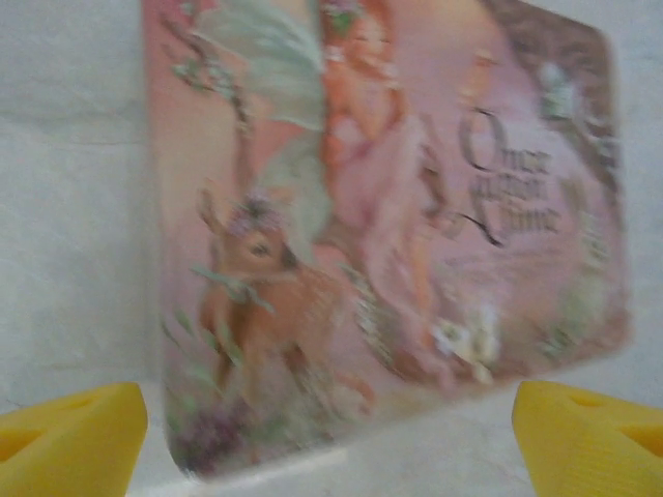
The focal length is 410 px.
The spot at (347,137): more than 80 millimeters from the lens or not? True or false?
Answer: True
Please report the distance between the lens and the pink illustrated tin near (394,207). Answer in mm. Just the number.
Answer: 151
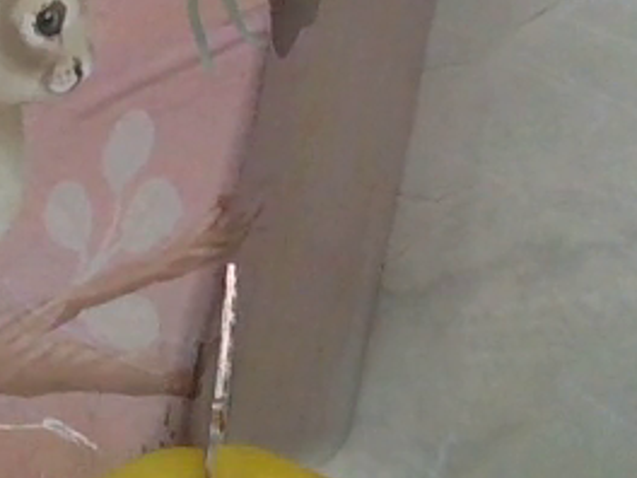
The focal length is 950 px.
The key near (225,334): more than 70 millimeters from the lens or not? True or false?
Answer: True
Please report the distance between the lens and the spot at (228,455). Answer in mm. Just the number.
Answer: 90
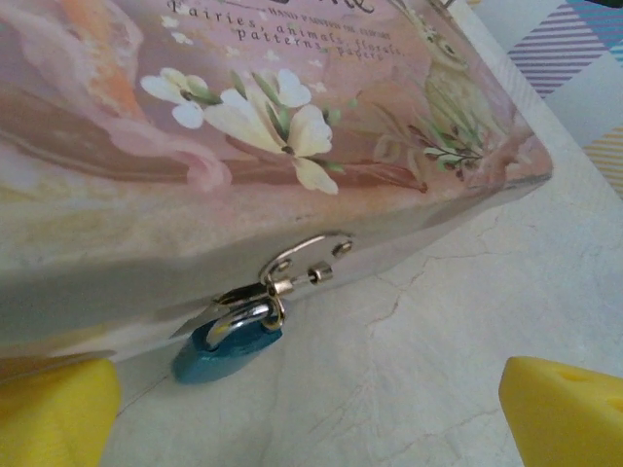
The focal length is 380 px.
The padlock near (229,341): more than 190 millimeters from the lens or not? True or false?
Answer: False
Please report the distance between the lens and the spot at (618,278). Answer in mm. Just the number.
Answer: 343
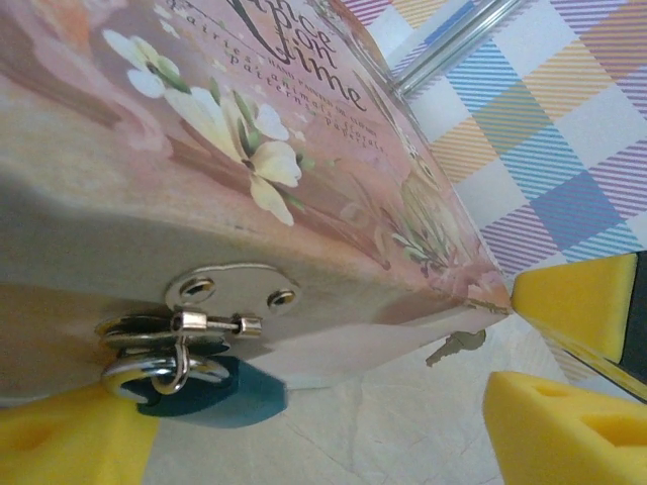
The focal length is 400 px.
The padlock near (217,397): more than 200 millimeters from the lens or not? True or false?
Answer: False
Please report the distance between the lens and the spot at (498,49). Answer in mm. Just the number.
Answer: 643
